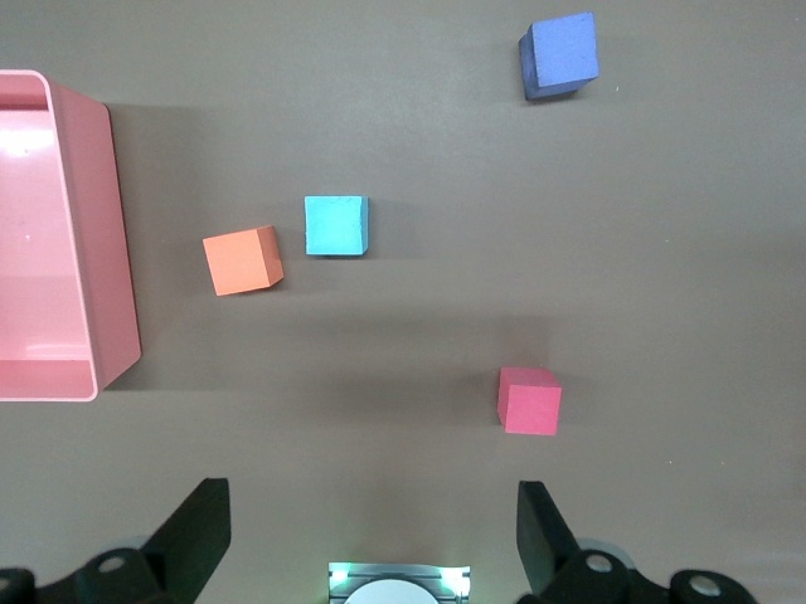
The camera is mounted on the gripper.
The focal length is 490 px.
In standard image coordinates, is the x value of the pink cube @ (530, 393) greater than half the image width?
yes
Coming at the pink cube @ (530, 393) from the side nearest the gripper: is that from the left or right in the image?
left
